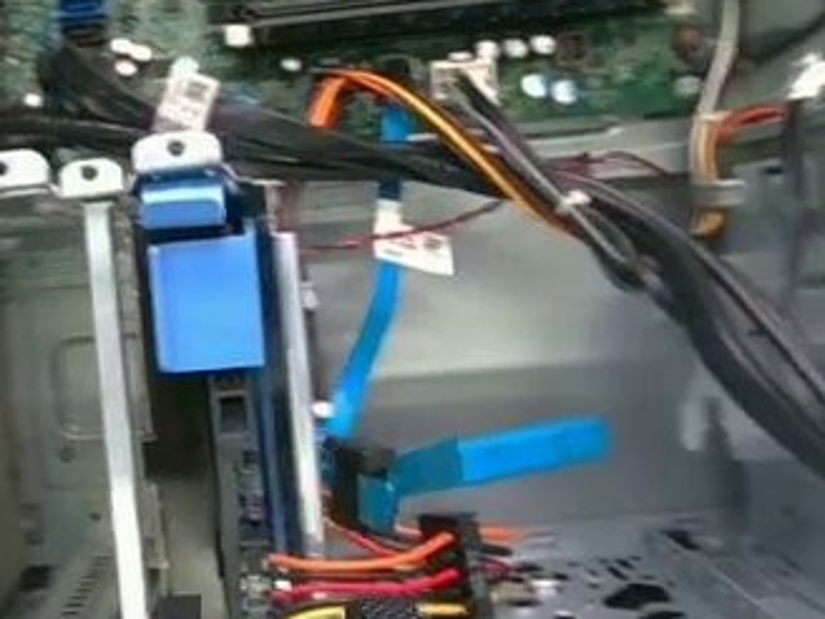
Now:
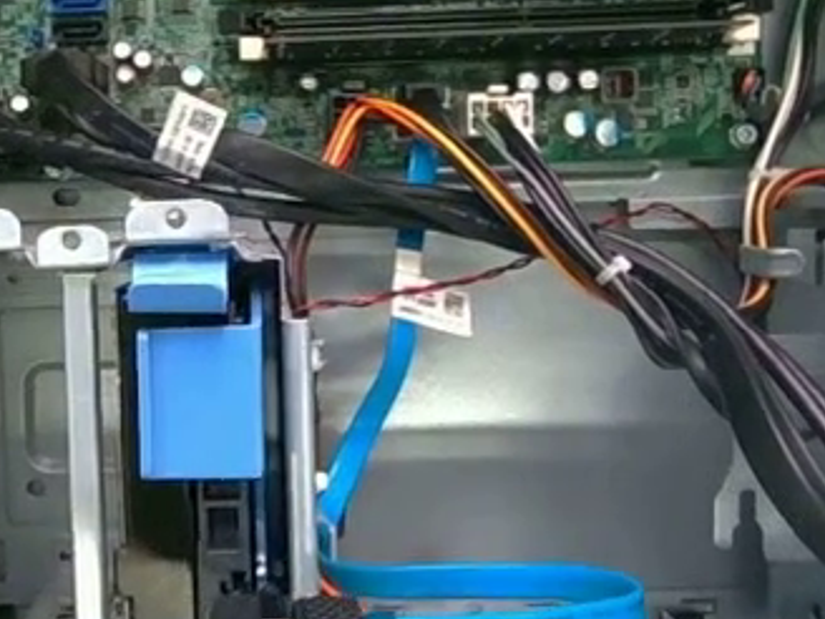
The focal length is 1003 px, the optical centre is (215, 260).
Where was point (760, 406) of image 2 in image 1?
[709, 310]
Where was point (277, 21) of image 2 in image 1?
[259, 11]
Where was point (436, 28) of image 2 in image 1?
[402, 5]
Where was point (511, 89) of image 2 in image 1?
[473, 55]
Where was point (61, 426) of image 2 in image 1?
[87, 395]
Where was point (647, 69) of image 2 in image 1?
[596, 32]
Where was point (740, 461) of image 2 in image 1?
[700, 368]
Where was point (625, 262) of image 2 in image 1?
[581, 196]
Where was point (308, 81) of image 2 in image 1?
[289, 63]
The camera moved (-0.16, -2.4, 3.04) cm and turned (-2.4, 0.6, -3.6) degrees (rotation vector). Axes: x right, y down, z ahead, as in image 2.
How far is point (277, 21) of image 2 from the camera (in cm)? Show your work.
In image 1: (259, 11)
Lens distortion: small
Corrected for the turn = (259, 11) rotated by (2.4, -0.6, 3.6) degrees = (266, -31)
Shift in y = -31 - 21 = -52 px
Pixels from centre = -31 - 260 = -291 px
Depth = (focal length · move down - pixels from centre · move ahead) / shift = (1003 · (-2.4) - (-291) · 3.04) / (-52) = (-2407.2 - (-884.64)) / (-52) = -1522.56 / (-52) = 29.3 cm
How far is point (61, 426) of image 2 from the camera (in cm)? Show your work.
In image 1: (87, 395)
Lens distortion: small
Corrected for the turn = (87, 395) rotated by (2.4, -0.6, 3.6) degrees = (70, 344)
Shift in y = 344 - 426 = -82 px
Pixels from centre = 344 - 260 = 84 px
Depth = (focal length · move down - pixels from centre · move ahead) / shift = (1003 · (-2.4) - 84 · 3.04) / (-82) = (-2407.2 - 255.36) / (-82) = -2662.56 / (-82) = 32.5 cm
